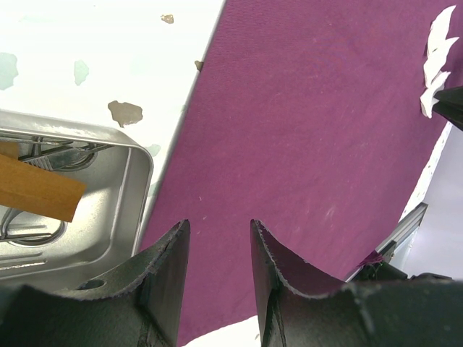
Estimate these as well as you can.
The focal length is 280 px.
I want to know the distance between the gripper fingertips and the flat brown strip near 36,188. I'd put it at 9.0 cm.
